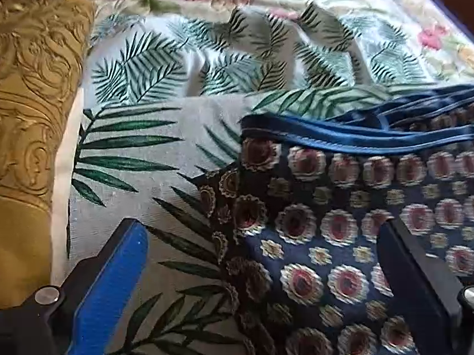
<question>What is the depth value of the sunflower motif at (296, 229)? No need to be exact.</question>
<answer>13 cm.</answer>
